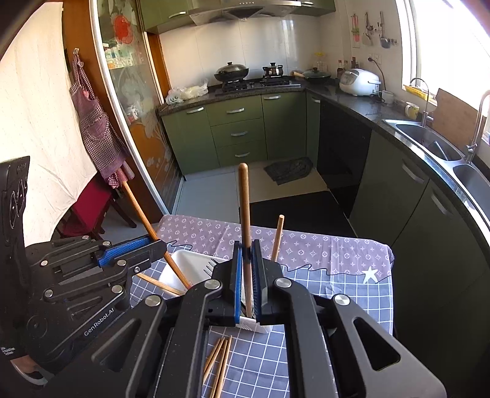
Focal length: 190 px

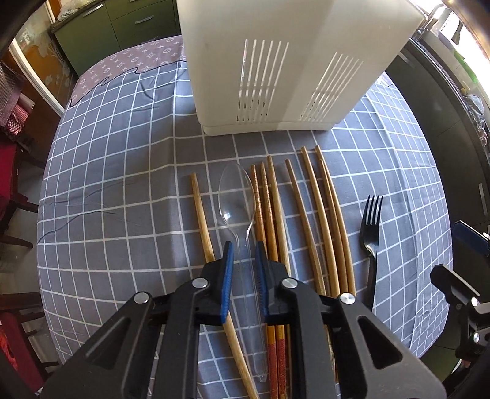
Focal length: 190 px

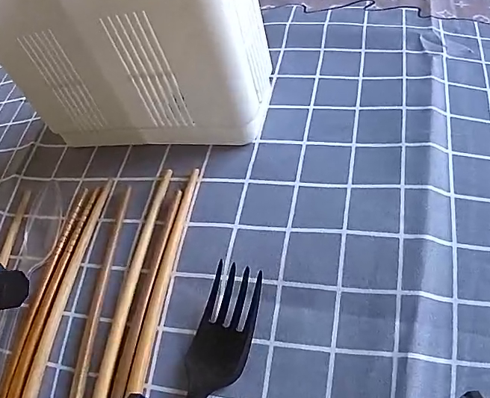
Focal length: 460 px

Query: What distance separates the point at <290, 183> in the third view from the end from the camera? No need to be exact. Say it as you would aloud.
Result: One thousand six hundred fifty-three millimetres.
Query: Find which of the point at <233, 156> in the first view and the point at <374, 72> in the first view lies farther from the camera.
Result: The point at <233, 156> in the first view.
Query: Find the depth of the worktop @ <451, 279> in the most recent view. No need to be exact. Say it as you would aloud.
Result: One hundred eighty-four millimetres.
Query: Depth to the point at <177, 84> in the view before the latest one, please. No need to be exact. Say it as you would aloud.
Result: One hundred seventy-three millimetres.
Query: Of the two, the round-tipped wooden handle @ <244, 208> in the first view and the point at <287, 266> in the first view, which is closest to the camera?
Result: The round-tipped wooden handle @ <244, 208> in the first view.
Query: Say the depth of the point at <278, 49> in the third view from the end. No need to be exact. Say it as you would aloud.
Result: One thousand four hundred sixty-nine millimetres.
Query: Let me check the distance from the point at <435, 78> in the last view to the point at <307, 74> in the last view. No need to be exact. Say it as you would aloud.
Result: Seventy-seven millimetres.
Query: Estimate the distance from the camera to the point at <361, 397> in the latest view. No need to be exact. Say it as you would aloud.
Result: One hundred sixty-five millimetres.
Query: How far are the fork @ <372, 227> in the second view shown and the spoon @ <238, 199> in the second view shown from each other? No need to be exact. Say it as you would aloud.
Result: One hundred twenty-nine millimetres.
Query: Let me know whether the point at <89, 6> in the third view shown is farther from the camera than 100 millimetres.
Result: Yes.
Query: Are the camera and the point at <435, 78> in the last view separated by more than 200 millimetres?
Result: Yes.
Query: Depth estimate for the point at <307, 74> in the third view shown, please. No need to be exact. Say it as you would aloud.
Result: Two hundred seventy-six millimetres.
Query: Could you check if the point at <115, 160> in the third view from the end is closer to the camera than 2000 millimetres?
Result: Yes.
